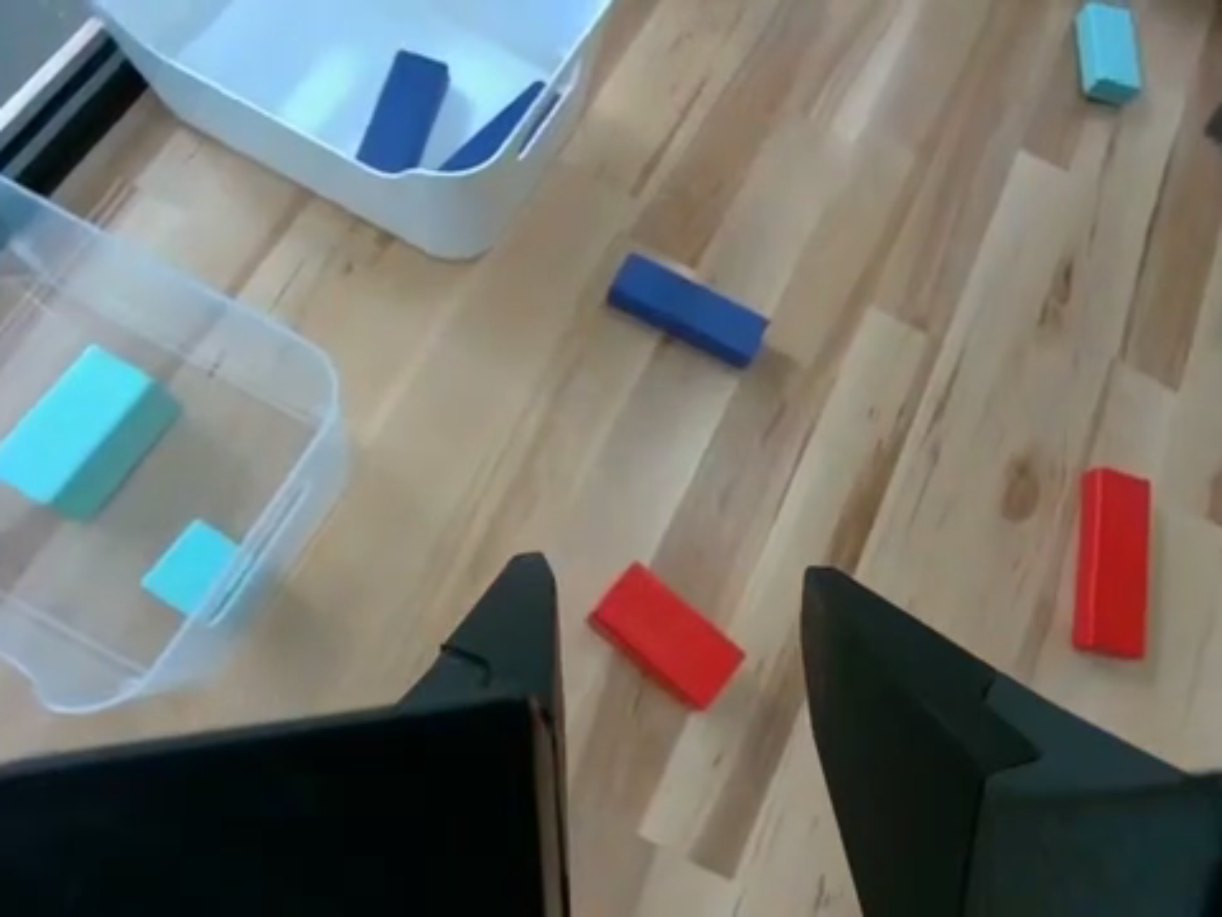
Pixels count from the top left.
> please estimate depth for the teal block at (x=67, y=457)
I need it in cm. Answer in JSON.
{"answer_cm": 30.7}
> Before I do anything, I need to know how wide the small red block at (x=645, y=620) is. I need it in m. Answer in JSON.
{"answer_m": 0.031}
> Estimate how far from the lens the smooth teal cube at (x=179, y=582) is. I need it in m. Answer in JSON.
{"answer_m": 0.303}
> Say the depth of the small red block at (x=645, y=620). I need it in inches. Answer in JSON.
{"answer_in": 13.3}
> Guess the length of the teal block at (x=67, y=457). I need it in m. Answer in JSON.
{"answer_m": 0.059}
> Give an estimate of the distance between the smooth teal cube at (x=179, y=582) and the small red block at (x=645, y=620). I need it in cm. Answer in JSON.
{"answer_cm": 17.6}
